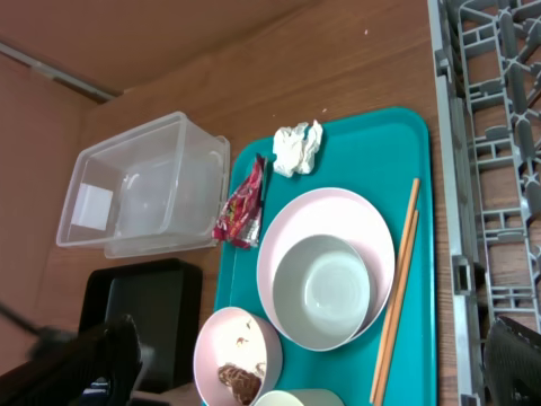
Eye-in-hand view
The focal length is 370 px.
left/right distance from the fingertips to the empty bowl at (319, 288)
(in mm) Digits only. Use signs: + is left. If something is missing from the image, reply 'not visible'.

-10

